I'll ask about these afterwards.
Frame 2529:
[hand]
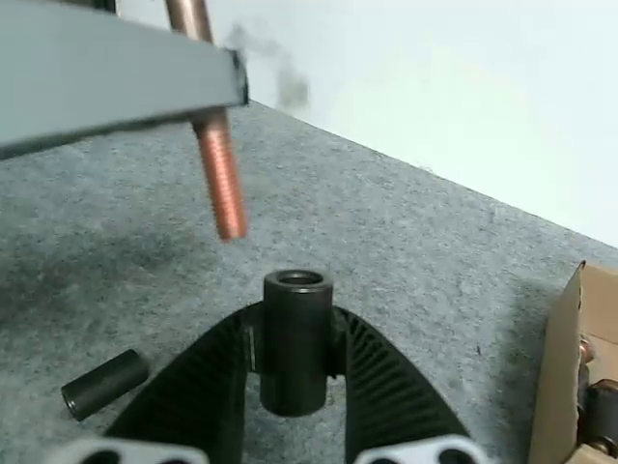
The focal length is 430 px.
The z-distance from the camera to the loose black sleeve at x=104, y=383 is 8.0 inches.
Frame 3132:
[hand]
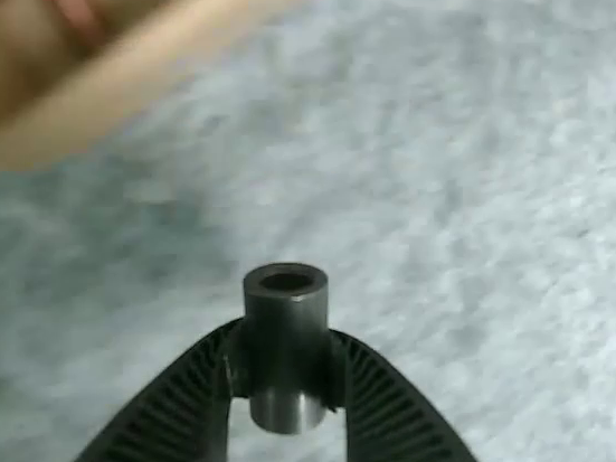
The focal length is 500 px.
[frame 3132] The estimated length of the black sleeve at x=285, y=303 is 1.6 inches.
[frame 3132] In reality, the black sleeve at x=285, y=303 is 0.9 inches wide.
